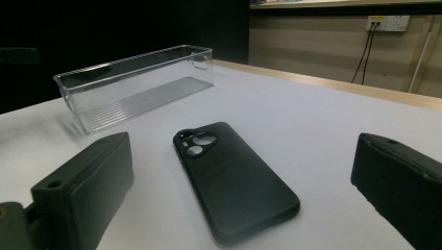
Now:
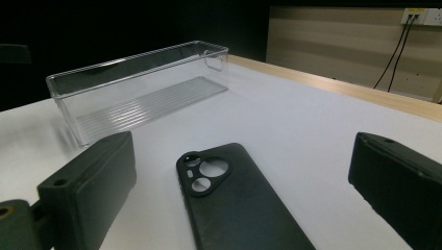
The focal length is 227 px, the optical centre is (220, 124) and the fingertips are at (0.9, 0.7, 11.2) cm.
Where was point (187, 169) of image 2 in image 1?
[182, 141]
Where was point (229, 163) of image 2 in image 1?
[217, 136]
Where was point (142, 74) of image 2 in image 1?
[139, 71]
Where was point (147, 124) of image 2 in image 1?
[144, 116]
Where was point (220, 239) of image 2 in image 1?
[214, 190]
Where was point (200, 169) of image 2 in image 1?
[193, 140]
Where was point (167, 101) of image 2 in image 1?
[160, 96]
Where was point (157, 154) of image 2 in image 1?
[156, 135]
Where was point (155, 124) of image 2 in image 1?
[151, 115]
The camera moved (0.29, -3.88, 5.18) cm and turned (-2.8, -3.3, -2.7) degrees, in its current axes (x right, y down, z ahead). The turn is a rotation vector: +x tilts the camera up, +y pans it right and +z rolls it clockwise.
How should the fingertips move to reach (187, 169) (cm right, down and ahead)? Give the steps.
Match in image 1: (182, 141)
Lens distortion: small
Without the rotation = (182, 141) rotated by (2.8, 3.3, 2.7) degrees = (195, 128)
Shift in y = 128 - 169 = -41 px
Pixels from centre = 128 - 124 = 4 px
Depth = (focal length * move down - pixels from centre * move ahead) / shift = (227 * (-3.88) - 4 * 5.18) / (-41) = (-880.76 - 20.72) / (-41) = -901.48 / (-41) = 22.0 cm
Right of the camera = (x - centre x) * depth / focal length = (187 - 220) * 22.0 / 227 = -3.2 cm
Down from the camera = (y - centre y) * depth / focal length = (169 - 124) * 22.0 / 227 = 4.4 cm
Offset = (right, down, depth) - fingertips = (-3.2, 4.4, 22.0) - (0.9, 0.7, 11.2) = (-4.1, 3.7, 10.8) cm
Between the fingers? no
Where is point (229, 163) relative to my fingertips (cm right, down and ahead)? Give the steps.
Match in image 1: (217, 136)
Lens distortion: small
Without the rotation = (217, 136) rotated by (2.8, 3.3, 2.7) degrees = (230, 125)
Shift in y = 125 - 163 = -38 px
Pixels from centre = 125 - 124 = 1 px
Depth = (focal length * move down - pixels from centre * move ahead) / shift = (227 * (-3.88) - 1 * 5.18) / (-38) = (-880.76 - 5.18) / (-38) = -885.94 / (-38) = 23.3 cm
Right of the camera = (x - centre x) * depth / focal length = (229 - 220) * 23.3 / 227 = 0.9 cm
Down from the camera = (y - centre y) * depth / focal length = (163 - 124) * 23.3 / 227 = 4.0 cm
Offset = (right, down, depth) - fingertips = (0.9, 4.0, 23.3) - (0.9, 0.7, 11.2) = (0.0, 3.3, 12.1) cm
Between the fingers? no
